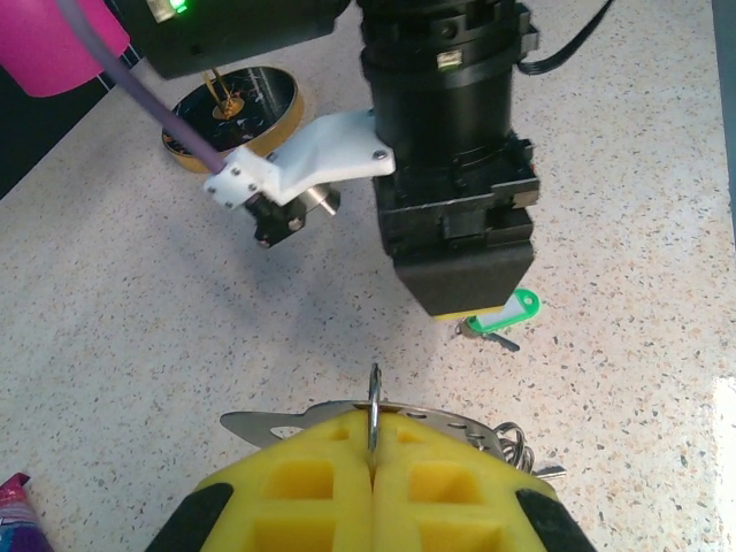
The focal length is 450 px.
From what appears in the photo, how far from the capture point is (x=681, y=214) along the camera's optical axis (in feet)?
0.99

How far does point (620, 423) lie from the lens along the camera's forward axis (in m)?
0.24

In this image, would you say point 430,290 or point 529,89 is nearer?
point 430,290

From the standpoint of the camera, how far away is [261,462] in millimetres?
70

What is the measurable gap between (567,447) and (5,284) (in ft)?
1.63

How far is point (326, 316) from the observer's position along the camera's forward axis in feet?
1.05

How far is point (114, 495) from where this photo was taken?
0.28 m

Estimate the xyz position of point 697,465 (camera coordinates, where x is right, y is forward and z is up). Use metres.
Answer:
(0.164, 0.220, -0.094)

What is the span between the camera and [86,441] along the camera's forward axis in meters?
0.31

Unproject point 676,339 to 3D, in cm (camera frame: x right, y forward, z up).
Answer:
(17.9, 25.6, -3.7)

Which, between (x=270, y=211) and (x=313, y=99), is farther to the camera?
(x=313, y=99)

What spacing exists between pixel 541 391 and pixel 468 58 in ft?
0.62

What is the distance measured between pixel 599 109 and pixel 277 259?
0.983ft

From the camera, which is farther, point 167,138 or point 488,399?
point 167,138

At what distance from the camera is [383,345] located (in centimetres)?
29.8

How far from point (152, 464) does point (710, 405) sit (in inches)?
12.92

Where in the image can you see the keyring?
(270, 423)

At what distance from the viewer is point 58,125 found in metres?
0.56
